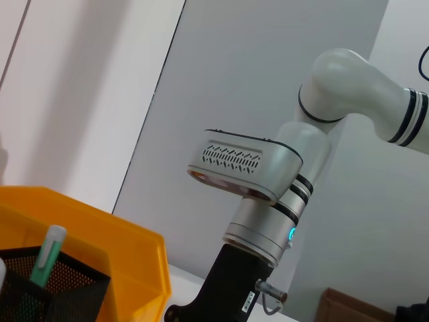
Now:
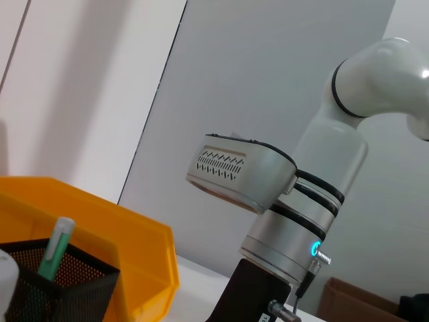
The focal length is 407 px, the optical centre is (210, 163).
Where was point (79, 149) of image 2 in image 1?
[73, 159]
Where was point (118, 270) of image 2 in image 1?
[108, 277]
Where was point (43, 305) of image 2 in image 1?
[34, 311]
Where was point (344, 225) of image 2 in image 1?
[340, 235]
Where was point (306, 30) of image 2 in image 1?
[297, 43]
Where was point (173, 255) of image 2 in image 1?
[165, 264]
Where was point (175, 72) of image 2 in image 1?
[169, 83]
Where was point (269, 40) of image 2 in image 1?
[261, 52]
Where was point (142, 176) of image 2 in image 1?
[136, 186]
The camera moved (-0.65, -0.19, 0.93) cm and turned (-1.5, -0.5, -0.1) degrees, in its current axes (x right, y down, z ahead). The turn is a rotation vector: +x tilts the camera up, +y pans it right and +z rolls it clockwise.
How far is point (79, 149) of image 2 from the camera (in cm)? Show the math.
Match in image 1: (73, 159)
Lens distortion: small
With the camera's turn undone = (73, 159) rotated by (1.5, 0.5, 0.1) degrees = (77, 148)
Shift in x = 77 - 79 = -2 px, too small to triangulate
Depth by eye ≈ 68.3 cm
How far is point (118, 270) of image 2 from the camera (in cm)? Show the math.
Match in image 1: (108, 277)
Lens distortion: small
With the camera's turn undone = (108, 277) rotated by (1.5, 0.5, 0.1) degrees = (112, 265)
Shift in x = 112 - 118 = -6 px, too small to triangulate
Depth by eye ≈ 34.2 cm
